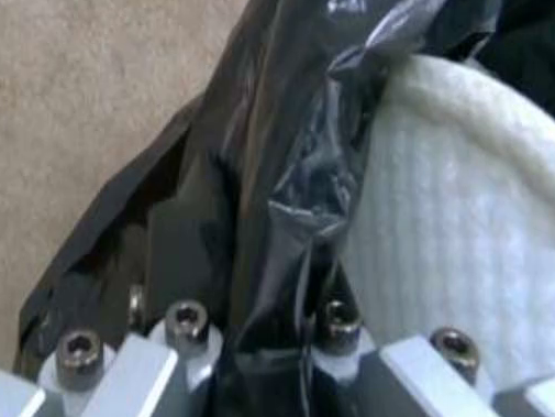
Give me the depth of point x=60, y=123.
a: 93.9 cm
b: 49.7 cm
b
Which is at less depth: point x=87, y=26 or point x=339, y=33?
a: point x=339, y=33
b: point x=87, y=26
a
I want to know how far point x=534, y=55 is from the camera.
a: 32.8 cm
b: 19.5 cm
b
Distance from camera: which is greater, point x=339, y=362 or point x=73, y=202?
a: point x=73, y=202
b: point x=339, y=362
a
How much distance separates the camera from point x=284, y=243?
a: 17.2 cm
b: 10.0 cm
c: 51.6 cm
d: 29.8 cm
b
